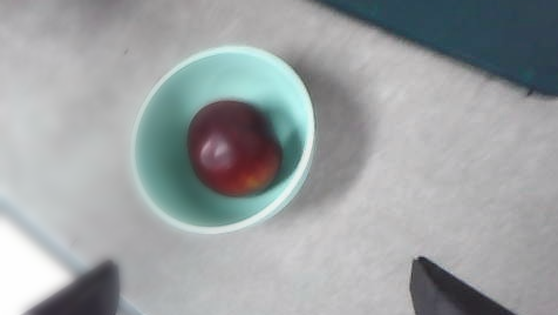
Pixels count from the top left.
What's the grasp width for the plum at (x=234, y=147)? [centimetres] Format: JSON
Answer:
{"answer_cm": 5.1}
